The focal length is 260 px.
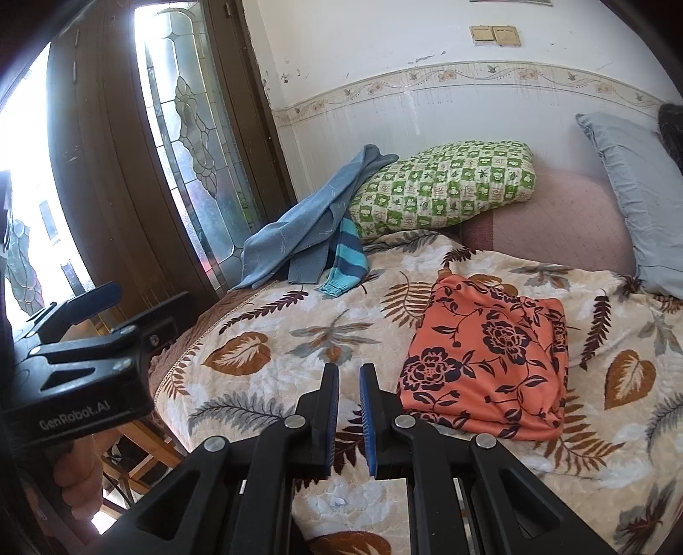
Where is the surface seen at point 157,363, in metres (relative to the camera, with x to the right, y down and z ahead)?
(-0.488, 0.162, 0.535)

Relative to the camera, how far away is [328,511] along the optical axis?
8.92 inches

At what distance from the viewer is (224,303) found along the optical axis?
66.5cm

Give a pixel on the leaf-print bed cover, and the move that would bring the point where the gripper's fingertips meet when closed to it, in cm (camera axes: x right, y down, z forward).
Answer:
(264, 363), offset (-14.6, 7.4, 31.4)

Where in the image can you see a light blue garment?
(311, 222)

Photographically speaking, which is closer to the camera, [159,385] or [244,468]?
[244,468]

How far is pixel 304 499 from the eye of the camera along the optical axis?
0.796ft

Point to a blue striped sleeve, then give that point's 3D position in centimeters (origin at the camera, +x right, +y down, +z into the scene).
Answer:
[350,257], at (1.0, -10.8, 65.1)

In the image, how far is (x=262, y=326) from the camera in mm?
541

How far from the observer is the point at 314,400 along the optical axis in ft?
0.316

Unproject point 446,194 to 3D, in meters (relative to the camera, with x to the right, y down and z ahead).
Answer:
(0.244, -0.258, 0.567)

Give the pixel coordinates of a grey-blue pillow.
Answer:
(640, 192)

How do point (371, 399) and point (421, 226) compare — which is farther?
point (421, 226)

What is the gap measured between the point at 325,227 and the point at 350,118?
0.662 metres

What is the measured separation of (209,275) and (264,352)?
69.5 centimetres

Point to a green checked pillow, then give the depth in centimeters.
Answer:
(444, 188), 57.0 centimeters

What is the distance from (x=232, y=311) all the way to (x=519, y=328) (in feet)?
2.008

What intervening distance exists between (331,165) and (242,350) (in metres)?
1.000

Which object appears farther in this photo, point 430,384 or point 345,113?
point 345,113

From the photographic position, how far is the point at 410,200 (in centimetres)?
61.3

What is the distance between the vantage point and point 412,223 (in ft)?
2.071

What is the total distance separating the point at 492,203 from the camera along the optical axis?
53.6 centimetres
